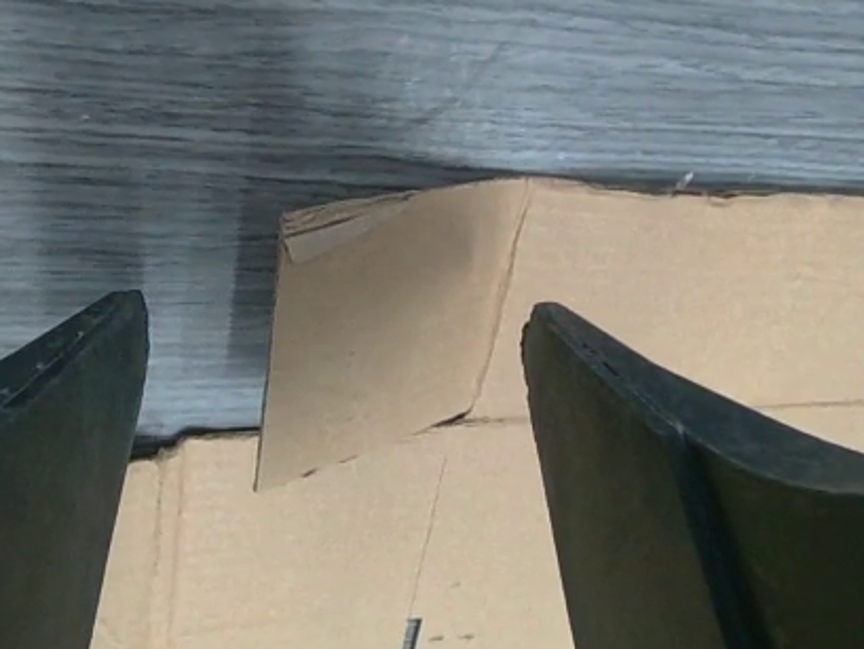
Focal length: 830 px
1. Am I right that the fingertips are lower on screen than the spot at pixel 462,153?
yes
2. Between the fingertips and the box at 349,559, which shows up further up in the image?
the fingertips
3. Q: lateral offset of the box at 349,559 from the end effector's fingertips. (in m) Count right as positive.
0.005
